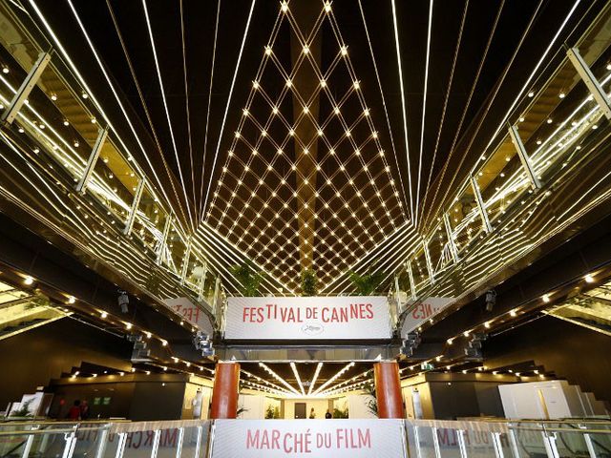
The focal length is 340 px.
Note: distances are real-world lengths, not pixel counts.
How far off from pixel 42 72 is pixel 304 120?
6.59m

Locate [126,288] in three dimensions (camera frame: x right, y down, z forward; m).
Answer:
(-3.33, 1.11, 6.25)

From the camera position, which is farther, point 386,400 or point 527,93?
point 386,400

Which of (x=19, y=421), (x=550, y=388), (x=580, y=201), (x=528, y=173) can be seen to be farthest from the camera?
(x=550, y=388)

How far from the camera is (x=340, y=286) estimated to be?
2012 centimetres

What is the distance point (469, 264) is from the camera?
22.0 ft

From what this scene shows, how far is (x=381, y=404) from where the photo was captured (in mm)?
9221

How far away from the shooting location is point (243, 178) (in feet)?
38.7

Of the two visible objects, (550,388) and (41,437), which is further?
(550,388)

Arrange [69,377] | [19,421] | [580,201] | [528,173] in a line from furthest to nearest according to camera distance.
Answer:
[69,377] → [19,421] → [528,173] → [580,201]

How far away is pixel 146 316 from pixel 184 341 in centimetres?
227

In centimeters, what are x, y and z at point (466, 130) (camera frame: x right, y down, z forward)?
(409, -252, 880)

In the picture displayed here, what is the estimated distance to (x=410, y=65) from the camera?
23.4 ft

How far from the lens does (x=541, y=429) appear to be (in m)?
4.66

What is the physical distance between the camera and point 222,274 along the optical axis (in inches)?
719

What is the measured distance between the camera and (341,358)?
9.58 m

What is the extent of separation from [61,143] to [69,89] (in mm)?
951

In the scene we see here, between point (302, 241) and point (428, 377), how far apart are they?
28.5 ft

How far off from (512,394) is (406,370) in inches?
179

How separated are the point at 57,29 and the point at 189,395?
16.2m

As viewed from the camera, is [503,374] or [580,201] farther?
[503,374]

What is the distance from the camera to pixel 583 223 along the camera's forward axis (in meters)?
4.11

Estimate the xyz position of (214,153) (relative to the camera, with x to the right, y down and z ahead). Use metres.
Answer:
(-2.74, -2.28, 10.16)
